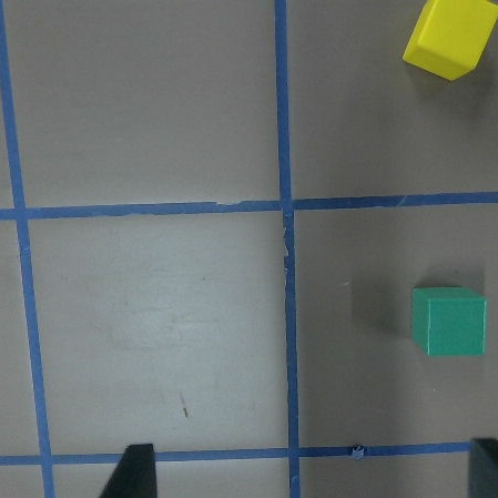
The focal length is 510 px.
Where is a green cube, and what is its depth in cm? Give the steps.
Pixel: (448, 313)
Opposite edges: (412, 321), (485, 321)
Apparent span = 485 - 412 = 73 px
Physical span ≈ 6.2 cm
Distance from the camera = focal length · physical span / apparent span = 510 · 6.2 / 73 = 43.3 cm
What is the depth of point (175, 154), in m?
0.453
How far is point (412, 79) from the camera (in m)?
0.443
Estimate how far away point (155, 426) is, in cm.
49.4
